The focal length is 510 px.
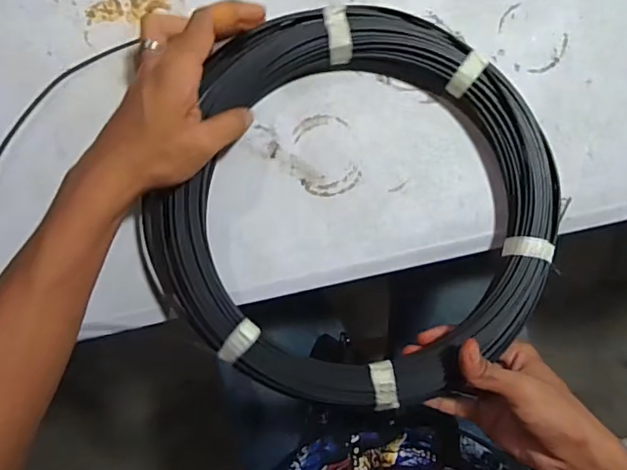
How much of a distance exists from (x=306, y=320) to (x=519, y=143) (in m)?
0.37

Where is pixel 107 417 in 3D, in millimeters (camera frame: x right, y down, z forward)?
(-434, 392, 1107)

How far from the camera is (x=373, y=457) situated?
49.0 cm

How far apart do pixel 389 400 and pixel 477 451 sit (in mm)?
195

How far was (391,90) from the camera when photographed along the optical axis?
419mm

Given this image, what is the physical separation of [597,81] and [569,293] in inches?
32.65

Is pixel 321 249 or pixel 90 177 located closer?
pixel 90 177

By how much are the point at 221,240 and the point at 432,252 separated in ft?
0.56

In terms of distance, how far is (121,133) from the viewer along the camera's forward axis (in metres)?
0.35

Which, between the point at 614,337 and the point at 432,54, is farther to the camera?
the point at 614,337

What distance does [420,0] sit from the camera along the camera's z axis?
0.42 metres

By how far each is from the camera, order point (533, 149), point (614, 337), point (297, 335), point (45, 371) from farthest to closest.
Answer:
point (614, 337)
point (297, 335)
point (533, 149)
point (45, 371)

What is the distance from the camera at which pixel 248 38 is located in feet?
1.29

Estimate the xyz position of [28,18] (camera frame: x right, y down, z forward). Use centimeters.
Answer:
(-21.7, -16.5, 41.7)

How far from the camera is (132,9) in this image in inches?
16.51

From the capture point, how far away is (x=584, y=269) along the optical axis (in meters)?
1.11

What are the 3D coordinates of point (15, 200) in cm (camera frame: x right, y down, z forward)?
(-22.4, -2.5, 40.6)

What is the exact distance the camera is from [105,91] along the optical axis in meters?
0.41

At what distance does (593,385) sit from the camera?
1126 mm

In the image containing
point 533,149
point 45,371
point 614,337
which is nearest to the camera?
point 45,371

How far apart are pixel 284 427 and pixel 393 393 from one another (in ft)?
0.77

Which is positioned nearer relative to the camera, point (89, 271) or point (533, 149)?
point (89, 271)

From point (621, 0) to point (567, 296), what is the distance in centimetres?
84.7
